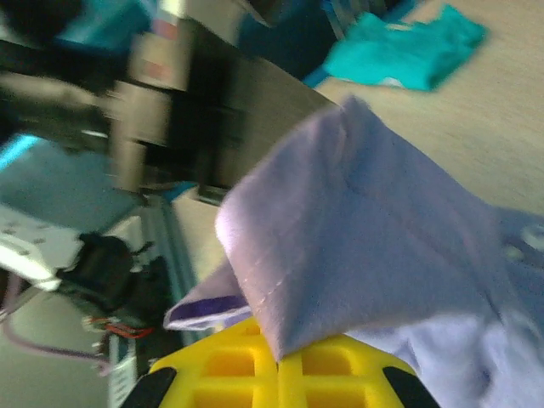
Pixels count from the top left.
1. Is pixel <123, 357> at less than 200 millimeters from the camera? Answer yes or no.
No.
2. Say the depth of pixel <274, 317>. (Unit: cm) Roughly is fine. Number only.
7
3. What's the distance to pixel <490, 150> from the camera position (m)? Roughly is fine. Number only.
0.37
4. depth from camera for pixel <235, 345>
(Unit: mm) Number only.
72
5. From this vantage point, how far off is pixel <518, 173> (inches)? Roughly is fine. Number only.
13
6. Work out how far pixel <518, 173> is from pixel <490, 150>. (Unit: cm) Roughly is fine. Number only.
4
